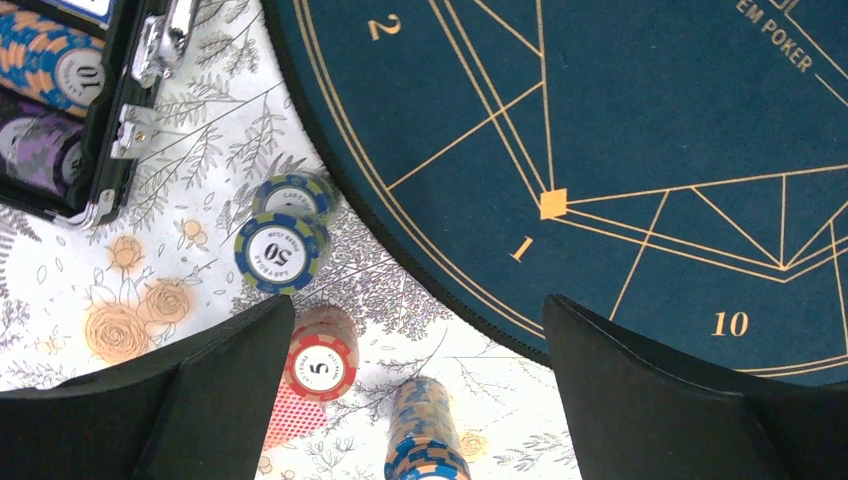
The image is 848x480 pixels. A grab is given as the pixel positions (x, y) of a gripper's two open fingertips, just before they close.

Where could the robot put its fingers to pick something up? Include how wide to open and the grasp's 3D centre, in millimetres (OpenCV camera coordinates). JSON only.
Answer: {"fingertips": [[236, 219], [357, 230]], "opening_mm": 64, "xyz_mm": [-68, -10, 227]}

